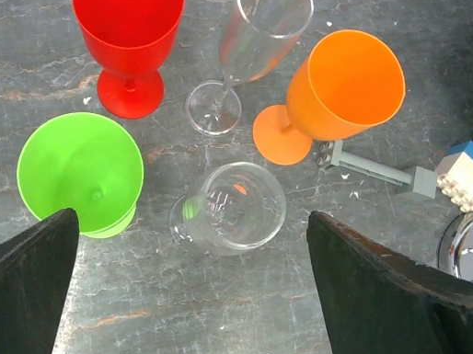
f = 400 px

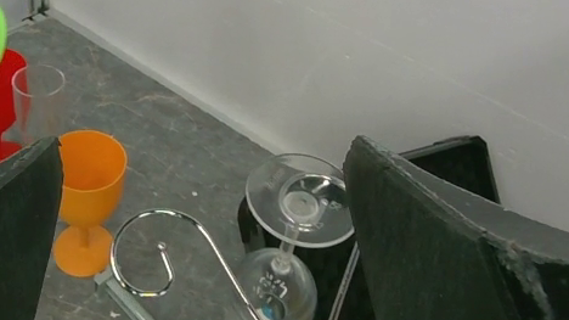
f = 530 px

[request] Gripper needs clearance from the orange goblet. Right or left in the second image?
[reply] Right.
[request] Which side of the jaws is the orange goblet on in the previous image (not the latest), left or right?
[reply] Right.
